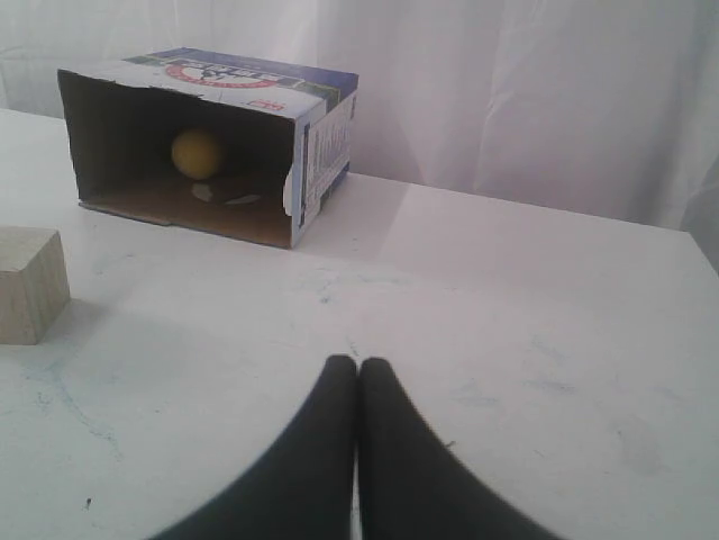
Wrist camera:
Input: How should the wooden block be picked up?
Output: Grip it firmly by two opposite flat sides and lift it straight up.
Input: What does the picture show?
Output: A white table with a cardboard box lying on it, a round yellowish object inside the box, a pale wooden block at the left, and dark gripper fingers in front.
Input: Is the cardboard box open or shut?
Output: Open at the front
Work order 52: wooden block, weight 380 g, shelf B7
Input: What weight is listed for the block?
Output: The listed weight is 380 g.
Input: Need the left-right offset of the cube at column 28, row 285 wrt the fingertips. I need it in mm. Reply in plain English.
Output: Probably 219 millimetres to the left.
